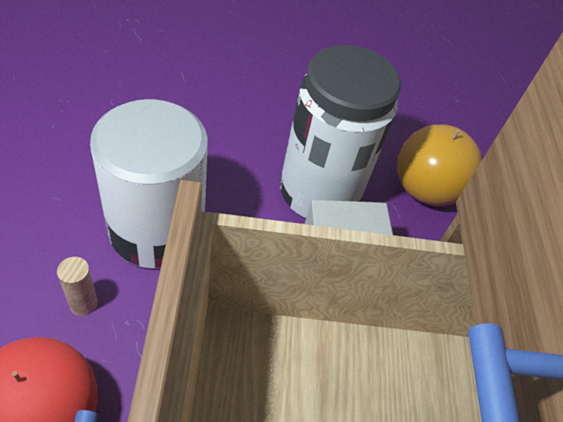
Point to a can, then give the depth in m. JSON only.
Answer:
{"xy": [146, 173], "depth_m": 0.345}

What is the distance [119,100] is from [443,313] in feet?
1.138

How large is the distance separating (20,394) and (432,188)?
33.2 cm

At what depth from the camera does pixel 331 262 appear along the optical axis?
349 mm

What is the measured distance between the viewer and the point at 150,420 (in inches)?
9.12

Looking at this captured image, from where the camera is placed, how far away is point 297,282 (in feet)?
1.216

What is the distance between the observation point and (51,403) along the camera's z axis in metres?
0.305

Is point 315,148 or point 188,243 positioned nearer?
point 188,243

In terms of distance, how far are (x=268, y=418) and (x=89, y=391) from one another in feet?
0.375

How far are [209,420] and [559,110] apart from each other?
271 mm

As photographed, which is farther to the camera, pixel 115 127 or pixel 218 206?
pixel 218 206

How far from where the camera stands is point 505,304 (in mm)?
240

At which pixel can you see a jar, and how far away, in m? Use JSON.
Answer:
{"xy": [338, 126], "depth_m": 0.385}

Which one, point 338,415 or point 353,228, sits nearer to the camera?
point 338,415

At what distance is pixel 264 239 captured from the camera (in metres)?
0.333

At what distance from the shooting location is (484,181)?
276 millimetres

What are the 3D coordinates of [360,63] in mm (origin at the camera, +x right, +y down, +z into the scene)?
(56, -104, 398)

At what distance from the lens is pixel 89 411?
0.943 ft

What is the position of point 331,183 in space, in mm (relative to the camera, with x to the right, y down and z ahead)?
(38, -21, 431)
